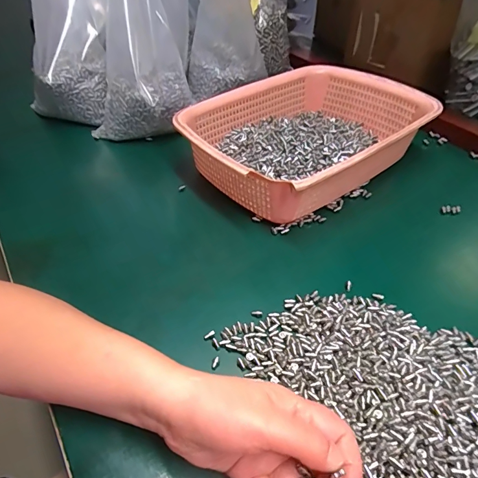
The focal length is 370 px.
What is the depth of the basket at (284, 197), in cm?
47.5
